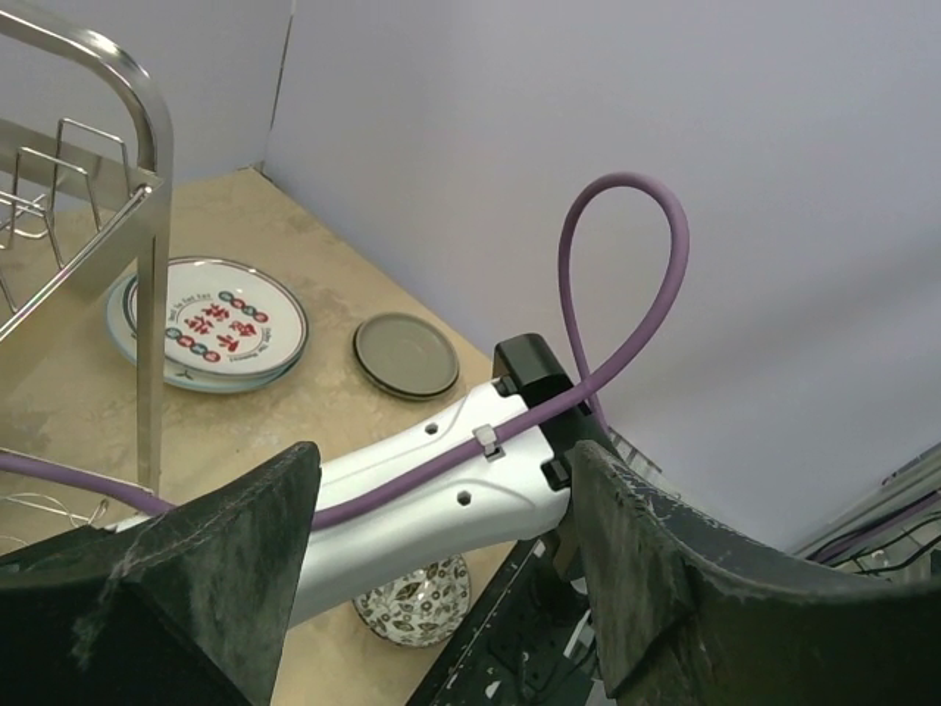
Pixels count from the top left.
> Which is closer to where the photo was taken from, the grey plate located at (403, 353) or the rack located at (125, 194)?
the rack
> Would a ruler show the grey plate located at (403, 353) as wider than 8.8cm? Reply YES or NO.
YES
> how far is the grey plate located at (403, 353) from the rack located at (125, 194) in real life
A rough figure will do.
20in
